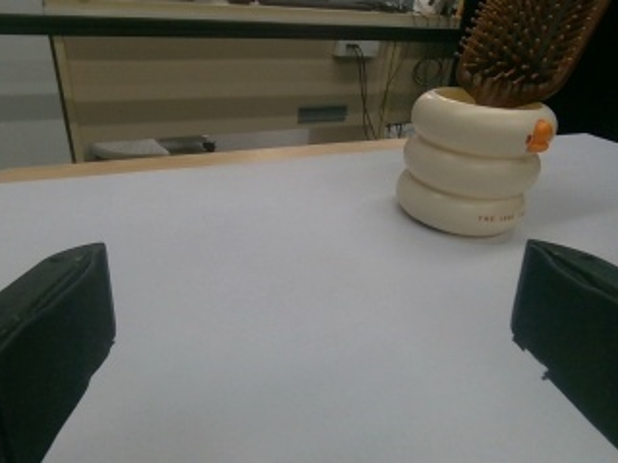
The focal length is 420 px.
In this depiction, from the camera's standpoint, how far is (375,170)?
45.5cm

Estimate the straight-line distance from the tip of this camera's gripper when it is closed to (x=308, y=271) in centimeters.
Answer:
16.6

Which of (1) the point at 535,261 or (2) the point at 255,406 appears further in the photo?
(2) the point at 255,406

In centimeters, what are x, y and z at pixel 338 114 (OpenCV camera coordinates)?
(11.3, -45.9, 166.8)

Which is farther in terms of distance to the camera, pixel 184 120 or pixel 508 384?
pixel 184 120

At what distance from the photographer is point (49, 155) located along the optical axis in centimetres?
122.1

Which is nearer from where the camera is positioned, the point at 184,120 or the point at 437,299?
the point at 437,299

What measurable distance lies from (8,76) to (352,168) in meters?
1.135

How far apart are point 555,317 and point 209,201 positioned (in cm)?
30.4

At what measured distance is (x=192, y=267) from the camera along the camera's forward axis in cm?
26.9

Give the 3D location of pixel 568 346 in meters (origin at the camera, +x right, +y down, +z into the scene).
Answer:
(0.047, 0.021, 0.081)

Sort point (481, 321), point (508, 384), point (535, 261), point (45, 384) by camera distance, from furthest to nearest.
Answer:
point (481, 321) > point (508, 384) > point (535, 261) > point (45, 384)

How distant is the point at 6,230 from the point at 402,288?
279 mm

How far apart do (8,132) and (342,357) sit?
133.0cm

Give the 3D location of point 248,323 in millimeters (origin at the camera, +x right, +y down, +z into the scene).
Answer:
(-34, 50, 229)

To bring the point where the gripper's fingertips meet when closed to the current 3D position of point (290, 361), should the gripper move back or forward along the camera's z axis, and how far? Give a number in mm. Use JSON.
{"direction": "forward", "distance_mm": 95}

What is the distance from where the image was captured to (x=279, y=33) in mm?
1101

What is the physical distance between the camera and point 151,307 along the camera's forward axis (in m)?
0.230

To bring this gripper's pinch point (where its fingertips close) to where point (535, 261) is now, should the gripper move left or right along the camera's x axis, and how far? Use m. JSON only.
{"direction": "right", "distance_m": 0.046}

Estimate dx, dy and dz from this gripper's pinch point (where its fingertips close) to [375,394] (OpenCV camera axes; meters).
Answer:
(0.032, 0.068, 0.084)

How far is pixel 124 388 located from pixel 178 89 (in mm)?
1327

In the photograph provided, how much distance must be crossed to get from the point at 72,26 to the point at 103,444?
0.997 metres

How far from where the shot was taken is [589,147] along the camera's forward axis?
2.004ft

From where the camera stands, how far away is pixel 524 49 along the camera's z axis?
1.065 feet

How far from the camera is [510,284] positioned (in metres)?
0.290

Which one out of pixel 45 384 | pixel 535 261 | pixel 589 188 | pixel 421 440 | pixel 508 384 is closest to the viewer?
pixel 45 384

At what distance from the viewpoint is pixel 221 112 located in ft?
4.763
